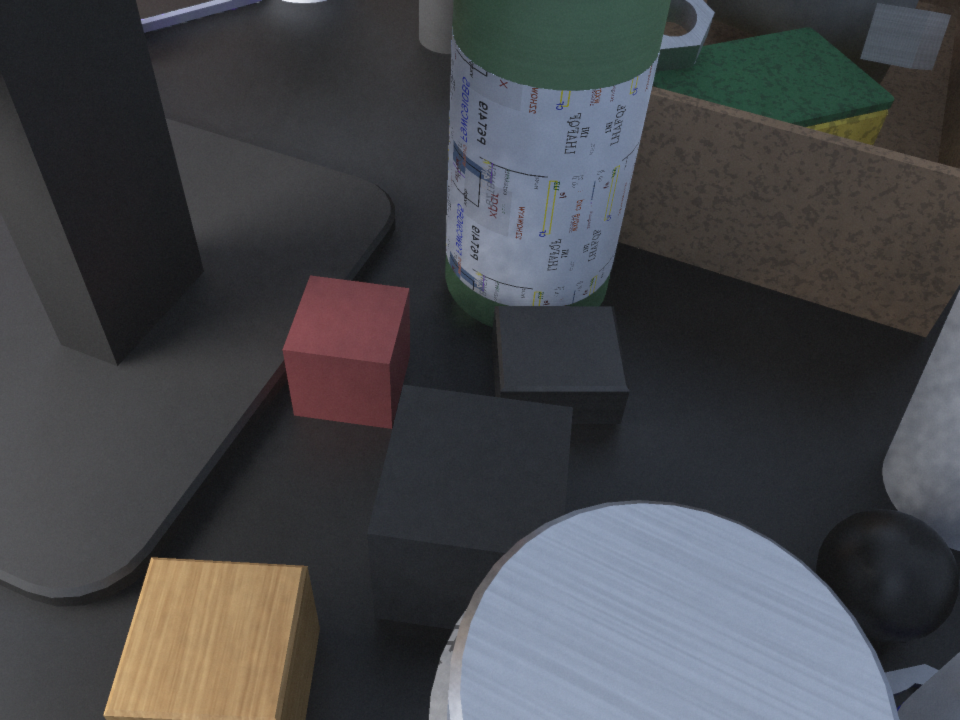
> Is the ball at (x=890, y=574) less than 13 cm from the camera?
nope
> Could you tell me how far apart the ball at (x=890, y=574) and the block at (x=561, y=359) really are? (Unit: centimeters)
approximately 12.6 cm
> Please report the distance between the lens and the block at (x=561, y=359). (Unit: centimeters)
approximately 32.2 cm
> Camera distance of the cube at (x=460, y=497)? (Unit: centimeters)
approximately 24.7 cm
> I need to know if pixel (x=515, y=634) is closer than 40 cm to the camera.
yep
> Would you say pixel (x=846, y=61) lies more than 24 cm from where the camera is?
yep
